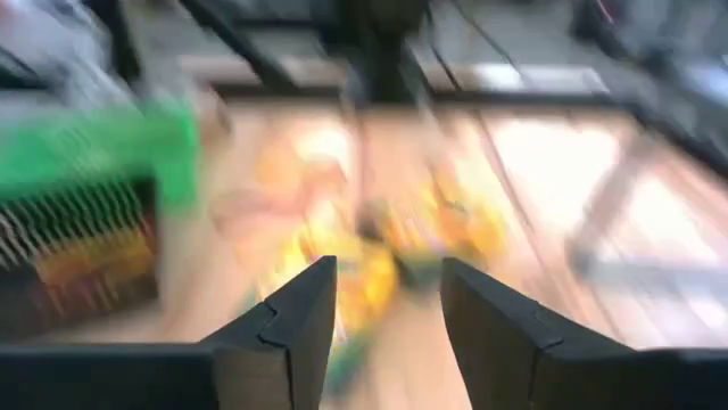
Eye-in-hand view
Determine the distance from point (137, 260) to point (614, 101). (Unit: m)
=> 0.639 metres
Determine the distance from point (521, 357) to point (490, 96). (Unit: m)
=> 0.544 metres
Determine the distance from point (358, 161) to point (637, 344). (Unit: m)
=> 0.295 metres
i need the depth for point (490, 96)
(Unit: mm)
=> 546 millimetres
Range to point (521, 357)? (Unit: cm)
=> 6.4 centimetres
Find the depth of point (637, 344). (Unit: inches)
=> 9.5 inches
